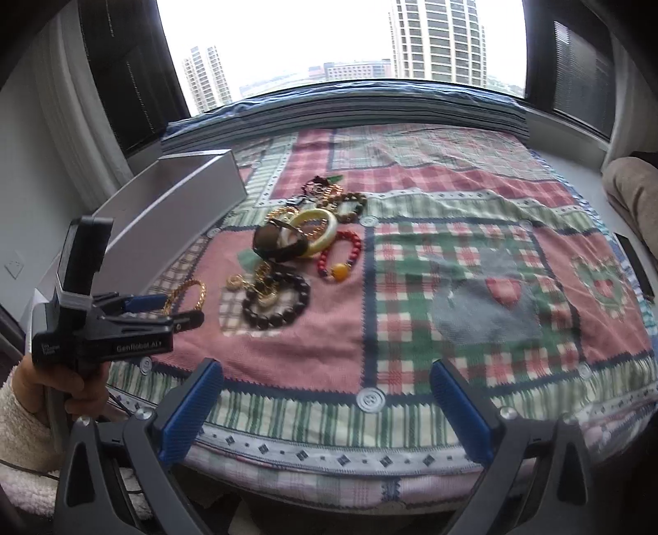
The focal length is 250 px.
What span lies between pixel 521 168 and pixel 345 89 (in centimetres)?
49.7

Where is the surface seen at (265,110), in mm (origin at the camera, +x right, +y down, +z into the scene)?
(-174, -506, 595)

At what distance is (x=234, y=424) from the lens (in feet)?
0.630

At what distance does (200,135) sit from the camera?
652 millimetres

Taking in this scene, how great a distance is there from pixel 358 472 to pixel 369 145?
0.569 m

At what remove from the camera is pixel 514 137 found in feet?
1.552

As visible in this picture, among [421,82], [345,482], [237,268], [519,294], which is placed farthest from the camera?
[421,82]

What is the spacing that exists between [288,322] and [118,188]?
1080 mm

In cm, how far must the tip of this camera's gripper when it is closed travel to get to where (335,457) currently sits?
10.3

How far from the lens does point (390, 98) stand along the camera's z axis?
528 mm

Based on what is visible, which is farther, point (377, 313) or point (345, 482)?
point (377, 313)

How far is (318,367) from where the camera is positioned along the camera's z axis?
21.9 centimetres

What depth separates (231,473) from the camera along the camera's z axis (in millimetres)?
165

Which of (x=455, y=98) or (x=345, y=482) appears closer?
(x=345, y=482)

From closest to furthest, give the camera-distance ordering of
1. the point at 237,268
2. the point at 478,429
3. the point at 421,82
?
1. the point at 478,429
2. the point at 237,268
3. the point at 421,82

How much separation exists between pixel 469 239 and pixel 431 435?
9.50 inches

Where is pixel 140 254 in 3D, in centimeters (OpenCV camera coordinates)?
(-26.7, -4.4, 29.5)

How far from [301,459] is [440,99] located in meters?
0.794

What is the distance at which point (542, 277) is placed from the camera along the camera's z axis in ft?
0.735

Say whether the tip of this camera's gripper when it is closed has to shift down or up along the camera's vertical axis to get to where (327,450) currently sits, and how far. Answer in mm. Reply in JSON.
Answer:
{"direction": "down", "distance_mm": 93}

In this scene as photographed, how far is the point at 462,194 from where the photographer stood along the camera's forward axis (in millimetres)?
343

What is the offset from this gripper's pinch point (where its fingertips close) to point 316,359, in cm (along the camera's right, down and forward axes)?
(-0.9, 3.2, 9.4)

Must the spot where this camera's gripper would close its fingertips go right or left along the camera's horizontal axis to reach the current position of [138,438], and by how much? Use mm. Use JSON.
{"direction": "left", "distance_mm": 59}

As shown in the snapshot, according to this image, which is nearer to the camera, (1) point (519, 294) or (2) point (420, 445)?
(2) point (420, 445)

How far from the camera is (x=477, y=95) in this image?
46.5 cm

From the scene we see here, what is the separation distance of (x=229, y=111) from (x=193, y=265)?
60.0cm

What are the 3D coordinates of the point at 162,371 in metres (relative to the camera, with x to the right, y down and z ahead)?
(-0.181, 0.096, 0.227)
